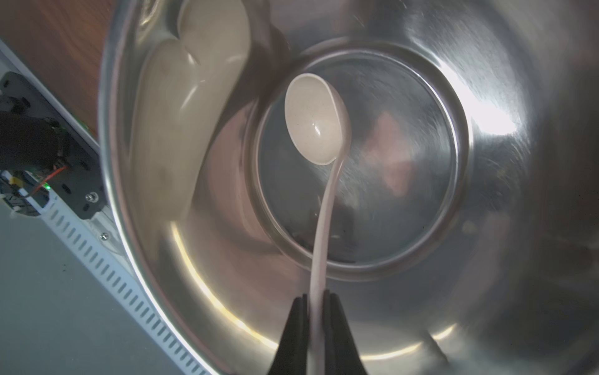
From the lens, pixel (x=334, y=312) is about 7.9 centimetres away.
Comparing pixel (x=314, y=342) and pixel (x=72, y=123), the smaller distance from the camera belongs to pixel (x=314, y=342).
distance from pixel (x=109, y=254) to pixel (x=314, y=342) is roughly 36.0 centimetres
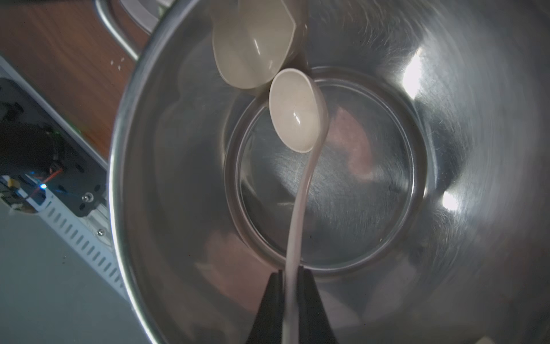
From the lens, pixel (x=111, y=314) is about 30.8 centimetres away.
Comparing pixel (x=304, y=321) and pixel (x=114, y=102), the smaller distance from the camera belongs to pixel (x=304, y=321).
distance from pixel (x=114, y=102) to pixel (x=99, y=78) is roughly 3.8 centimetres
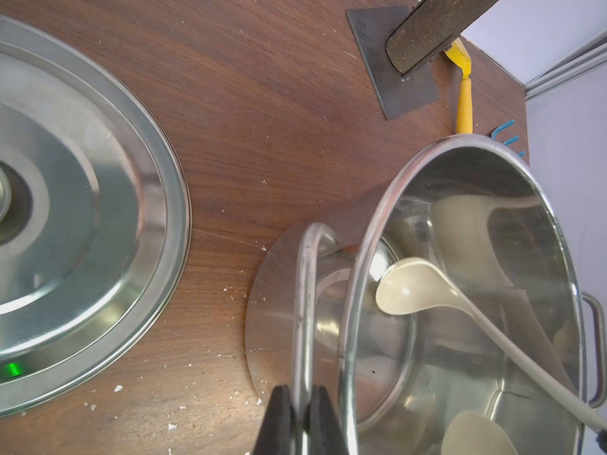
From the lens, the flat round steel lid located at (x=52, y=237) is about 18.5 centimetres away.
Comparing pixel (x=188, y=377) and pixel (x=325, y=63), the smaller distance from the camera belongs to pixel (x=188, y=377).
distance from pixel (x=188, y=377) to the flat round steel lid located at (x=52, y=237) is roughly 15.0 centimetres
